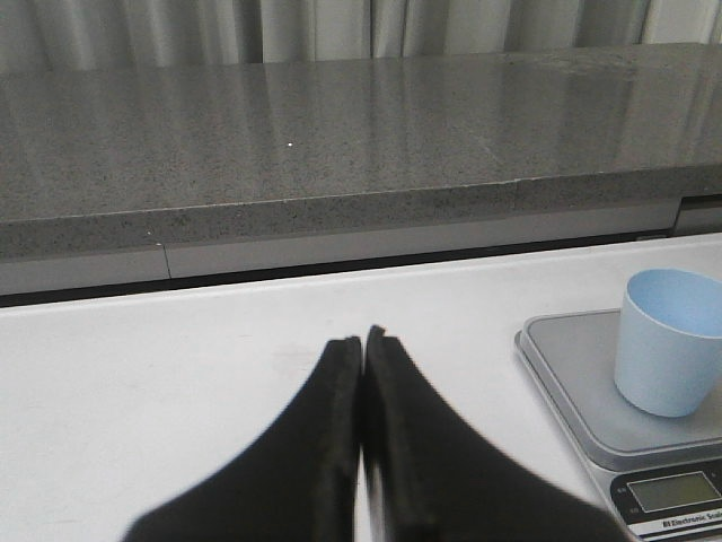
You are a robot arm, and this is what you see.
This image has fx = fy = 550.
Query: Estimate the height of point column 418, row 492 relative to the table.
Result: Around 28.4 cm.
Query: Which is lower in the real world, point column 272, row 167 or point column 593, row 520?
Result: Point column 272, row 167.
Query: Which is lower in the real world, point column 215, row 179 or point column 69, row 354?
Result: Point column 69, row 354.
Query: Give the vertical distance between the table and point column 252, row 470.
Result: Around 28.2 cm.
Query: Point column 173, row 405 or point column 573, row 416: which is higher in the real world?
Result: Point column 573, row 416.
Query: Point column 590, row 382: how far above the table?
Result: Around 3.6 cm.
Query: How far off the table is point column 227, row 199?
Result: Around 9.5 cm.
